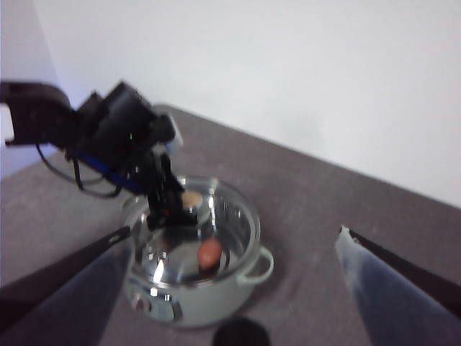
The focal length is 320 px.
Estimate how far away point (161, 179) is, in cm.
47.6
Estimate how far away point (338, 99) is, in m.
0.827
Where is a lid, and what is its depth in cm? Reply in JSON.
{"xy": [166, 251], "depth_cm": 63.6}
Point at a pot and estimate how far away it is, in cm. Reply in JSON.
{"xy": [167, 286], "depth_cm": 46.0}
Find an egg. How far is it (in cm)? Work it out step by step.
Position in the image: (210, 250)
Opposite edges: (209, 238), (209, 269)
Apparent size = 269 − 238 = 31 px
Real size ≈ 5.4 cm
Depth = focal length × real size ÷ apparent size = 320 × 5.4 ÷ 31 = 55.7 cm
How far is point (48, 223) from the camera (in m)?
0.726
